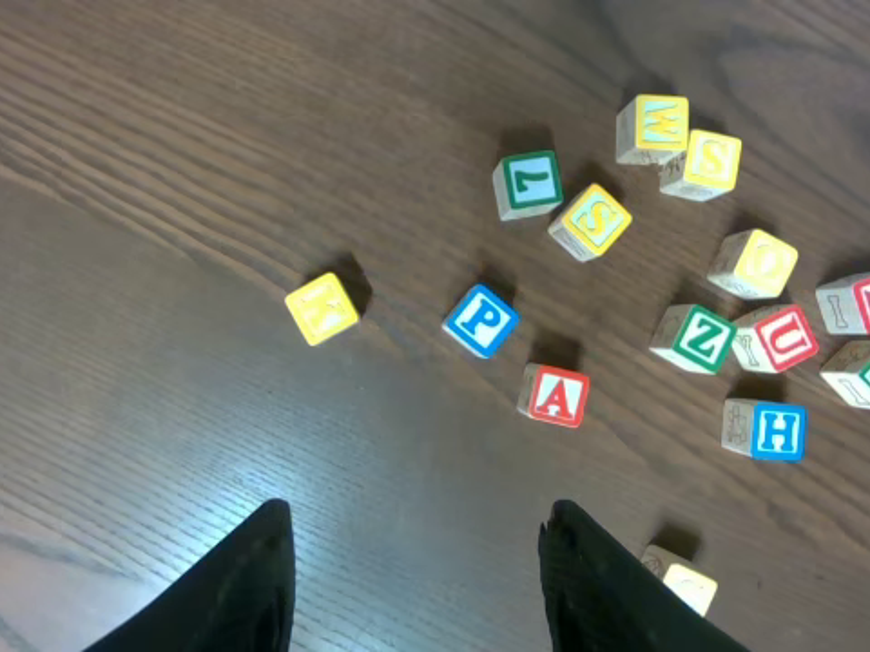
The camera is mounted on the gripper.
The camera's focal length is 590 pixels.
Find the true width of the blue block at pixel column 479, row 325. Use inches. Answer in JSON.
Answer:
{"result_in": 1.2}
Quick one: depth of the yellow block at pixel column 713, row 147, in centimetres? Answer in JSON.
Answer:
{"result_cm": 32.6}
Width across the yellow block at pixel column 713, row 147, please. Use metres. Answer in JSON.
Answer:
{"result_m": 0.029}
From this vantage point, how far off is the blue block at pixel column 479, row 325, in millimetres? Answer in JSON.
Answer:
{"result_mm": 320}
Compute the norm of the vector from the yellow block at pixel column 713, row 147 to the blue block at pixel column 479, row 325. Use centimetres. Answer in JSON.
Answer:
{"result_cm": 16.5}
